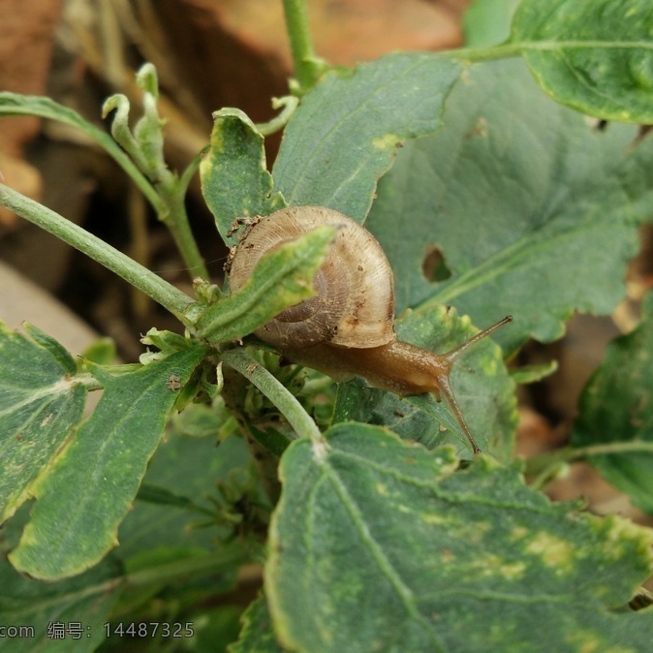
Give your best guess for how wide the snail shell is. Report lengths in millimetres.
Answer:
Approximately 16 mm
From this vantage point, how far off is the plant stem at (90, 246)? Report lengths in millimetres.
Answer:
Approximately 105 mm
